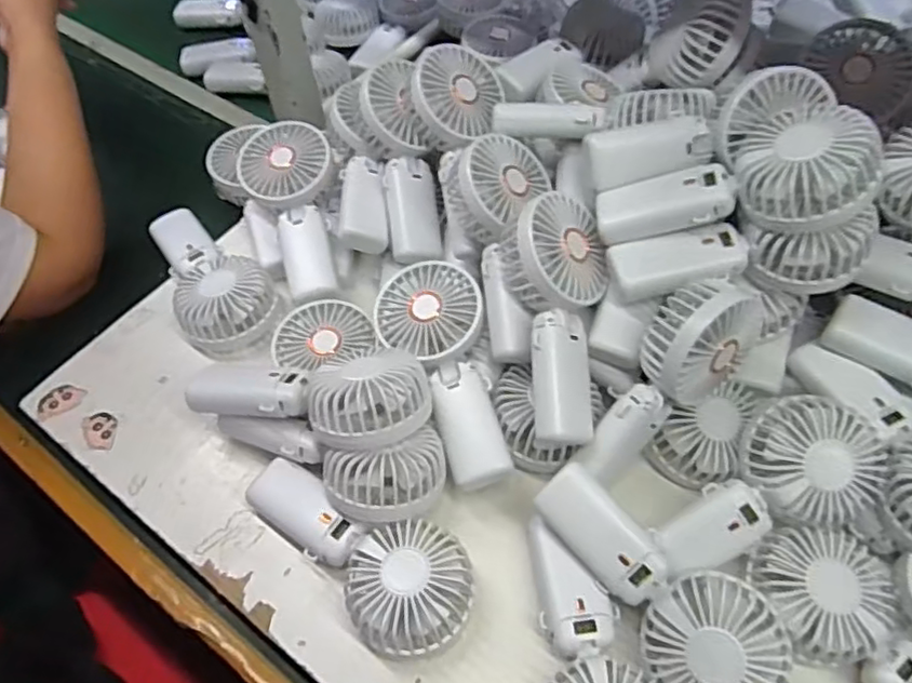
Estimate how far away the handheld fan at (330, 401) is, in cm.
48.4
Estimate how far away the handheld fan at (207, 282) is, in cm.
61.0
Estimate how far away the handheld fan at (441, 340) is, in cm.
50.6
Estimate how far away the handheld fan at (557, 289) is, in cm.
47.4
